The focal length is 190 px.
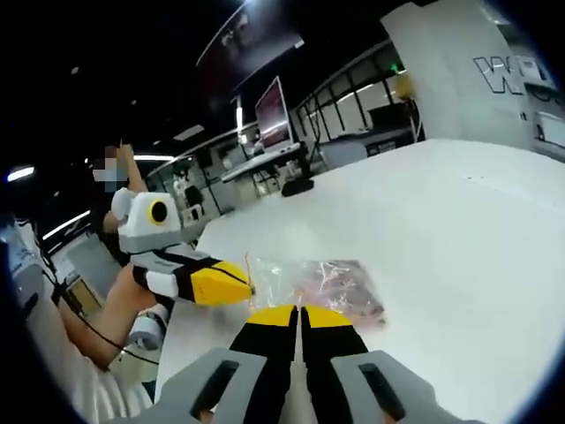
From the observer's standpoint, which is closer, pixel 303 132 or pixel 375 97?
pixel 375 97

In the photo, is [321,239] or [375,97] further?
[375,97]

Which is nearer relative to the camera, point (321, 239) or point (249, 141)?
point (321, 239)

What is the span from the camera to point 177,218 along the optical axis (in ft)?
0.65

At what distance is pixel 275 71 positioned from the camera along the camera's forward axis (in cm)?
49.2

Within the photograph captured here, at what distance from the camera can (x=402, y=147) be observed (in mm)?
721

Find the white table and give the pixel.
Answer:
[459,230]

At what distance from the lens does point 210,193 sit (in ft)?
11.79

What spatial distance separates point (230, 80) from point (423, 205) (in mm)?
783

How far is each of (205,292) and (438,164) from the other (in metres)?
0.59

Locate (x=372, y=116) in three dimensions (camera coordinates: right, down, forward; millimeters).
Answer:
(1608, -2093, 3093)

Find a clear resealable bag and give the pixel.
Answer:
[320,283]

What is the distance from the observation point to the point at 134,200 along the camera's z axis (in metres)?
0.15

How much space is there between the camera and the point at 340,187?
1.505 feet

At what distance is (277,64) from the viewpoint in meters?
0.45

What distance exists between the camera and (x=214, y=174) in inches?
138.66

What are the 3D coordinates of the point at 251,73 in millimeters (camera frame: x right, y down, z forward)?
(-150, -518, 498)

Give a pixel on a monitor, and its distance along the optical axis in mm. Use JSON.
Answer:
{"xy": [272, 115], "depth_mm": 620}

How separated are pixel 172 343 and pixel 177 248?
0.12m

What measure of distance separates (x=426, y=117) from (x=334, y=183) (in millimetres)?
2445
